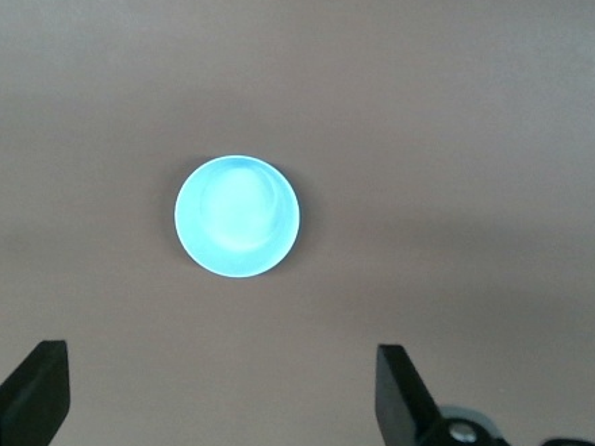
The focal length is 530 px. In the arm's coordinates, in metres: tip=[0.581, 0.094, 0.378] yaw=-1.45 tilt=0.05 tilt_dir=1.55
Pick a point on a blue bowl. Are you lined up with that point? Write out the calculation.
Blue bowl: pixel (235, 210)
Spot straight below the gripper: (267, 184)
Gap right in the image ≈ -0.034 m
Gap up in the image ≈ -0.027 m
Image right, in the arm's axes = (cos(yaw), sin(yaw)) = (cos(-1.45), sin(-1.45)) = (0.121, -0.993)
Image up, in the arm's axes = (-sin(yaw), cos(yaw)) = (0.993, 0.121)
Move = gap right * image right + gap up * image up = -0.034 * (0.121, -0.993) + (-0.027) * (0.993, 0.121) = (-0.031, 0.030) m
Target = tip + move = (0.581, 0.094) + (-0.031, 0.030) = (0.550, 0.124) m
Length of the move = sqrt((-0.031)^2 + 0.030^2) = 0.043 m
Lined up (within 0.02 m)? 0.043 >= 0.02, so no
